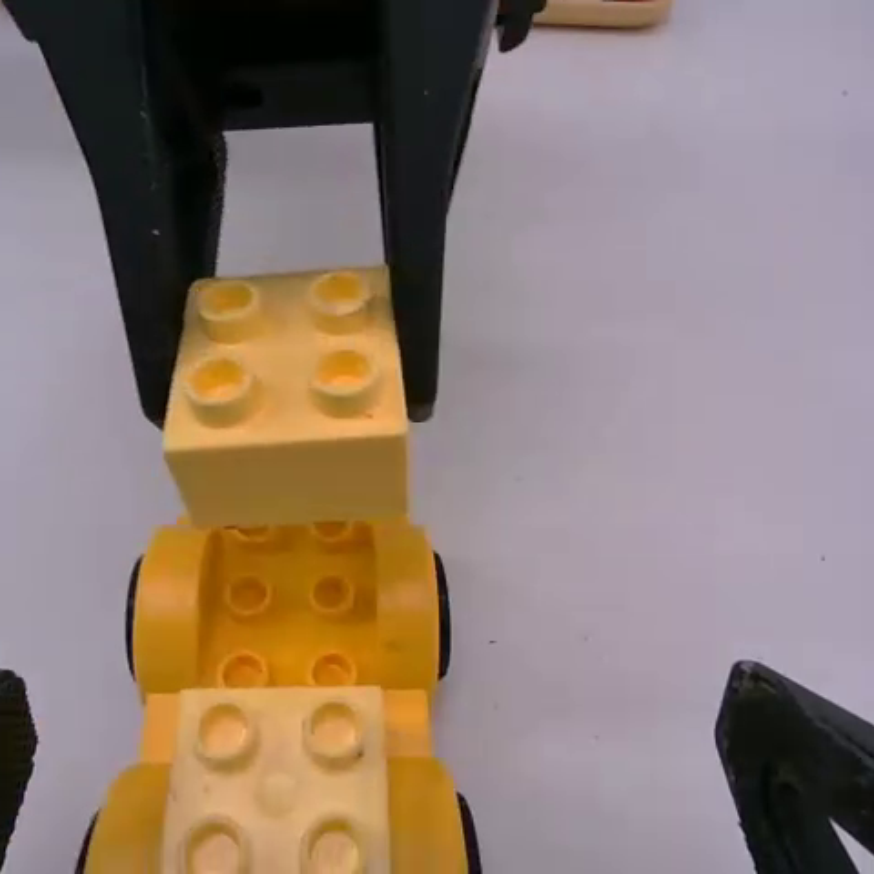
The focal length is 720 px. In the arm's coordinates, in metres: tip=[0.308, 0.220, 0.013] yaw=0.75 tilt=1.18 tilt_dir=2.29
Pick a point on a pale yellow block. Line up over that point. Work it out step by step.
Pale yellow block: at (279, 769)
Spot straight below the gripper: (368, 736)
Offset right in the image ≈ -0.013 m
Offset up in the image ≈ -0.005 m
Image right, in the arm's axes = (cos(yaw), sin(yaw)) = (cos(0.75), sin(0.75)) = (0.732, 0.682)
Image up, in the arm's axes = (-sin(yaw), cos(yaw)) = (-0.682, 0.732)
Move = offset right × image right + offset up × image up = -0.013 × (0.732, 0.682) + (-0.005) × (-0.682, 0.732) = (-0.006, -0.013) m
Goal = tip + move = (0.308, 0.220) + (-0.006, -0.013) = (0.302, 0.207) m
Length of the move = √((-0.006)² + (-0.013)²) = 0.014 m
Already lined up (within 0.02 m)? 0.014 < 0.02, so yes
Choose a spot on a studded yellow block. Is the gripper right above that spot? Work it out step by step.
Studded yellow block: at (286, 408)
Spot straight below the gripper: (368, 736)
Offset right in the image ≈ -0.013 m
Offset up in the image ≈ 0.029 m
Image right, in the arm's axes = (cos(yaw), sin(yaw)) = (cos(0.75), sin(0.75)) = (0.732, 0.682)
Image up, in the arm's axes = (-sin(yaw), cos(yaw)) = (-0.682, 0.732)
Move = offset right × image right + offset up × image up = -0.013 × (0.732, 0.682) + 0.029 × (-0.682, 0.732) = (-0.029, 0.012) m
Goal = tip + move = (0.308, 0.220) + (-0.029, 0.012) = (0.279, 0.232) m
Length of the move = √((-0.029)² + 0.012²) = 0.031 m
Lined up (within 0.02 m)? 0.031 ≥ 0.02, so no
